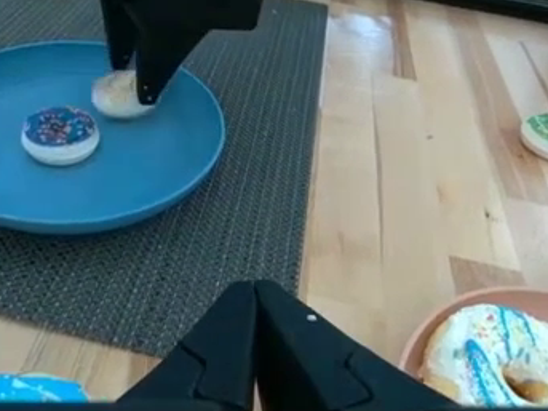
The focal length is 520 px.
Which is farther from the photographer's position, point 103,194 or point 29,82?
point 29,82

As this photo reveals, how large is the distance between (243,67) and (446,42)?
0.913 feet

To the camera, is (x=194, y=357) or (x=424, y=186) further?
(x=424, y=186)

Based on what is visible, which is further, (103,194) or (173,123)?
(173,123)

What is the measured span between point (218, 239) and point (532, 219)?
24.1 cm

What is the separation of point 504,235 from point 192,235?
0.733 ft

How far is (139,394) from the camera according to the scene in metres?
0.059

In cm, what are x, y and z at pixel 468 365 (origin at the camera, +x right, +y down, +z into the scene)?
(8.7, 7.2, 24.3)

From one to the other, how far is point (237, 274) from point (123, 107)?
0.156 metres

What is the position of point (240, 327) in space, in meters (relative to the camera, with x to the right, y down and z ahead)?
(-0.005, 0.019, 0.081)

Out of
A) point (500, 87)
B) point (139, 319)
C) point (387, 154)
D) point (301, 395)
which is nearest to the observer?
point (301, 395)

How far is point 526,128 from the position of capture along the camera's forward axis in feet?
1.581

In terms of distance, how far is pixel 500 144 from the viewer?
18.96 inches

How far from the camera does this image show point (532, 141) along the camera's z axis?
0.474m

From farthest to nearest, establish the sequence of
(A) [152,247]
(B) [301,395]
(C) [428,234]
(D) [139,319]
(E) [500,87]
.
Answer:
(E) [500,87] > (C) [428,234] > (A) [152,247] > (D) [139,319] > (B) [301,395]

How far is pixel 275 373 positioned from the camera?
0.269ft

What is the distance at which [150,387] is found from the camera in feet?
0.201

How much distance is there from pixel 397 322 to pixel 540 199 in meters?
0.194

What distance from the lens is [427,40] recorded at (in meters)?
0.634

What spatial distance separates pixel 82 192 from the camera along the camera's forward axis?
324mm

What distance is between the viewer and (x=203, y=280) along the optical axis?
0.997 ft

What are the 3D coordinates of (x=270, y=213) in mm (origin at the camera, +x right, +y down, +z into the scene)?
(-3, 6, 358)

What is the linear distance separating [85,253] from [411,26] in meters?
0.520
